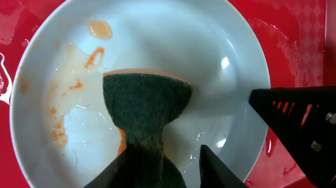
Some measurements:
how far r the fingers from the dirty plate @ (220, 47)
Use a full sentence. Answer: The Euclidean distance from the gripper fingertips to the dirty plate @ (220, 47) is 4.1 inches.
